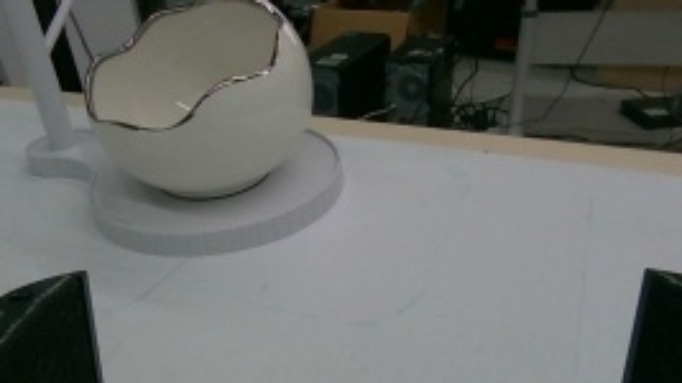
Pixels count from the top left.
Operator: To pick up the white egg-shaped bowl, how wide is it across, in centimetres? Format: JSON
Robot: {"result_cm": 12.2}
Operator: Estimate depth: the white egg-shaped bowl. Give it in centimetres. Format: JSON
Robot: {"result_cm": 28.1}
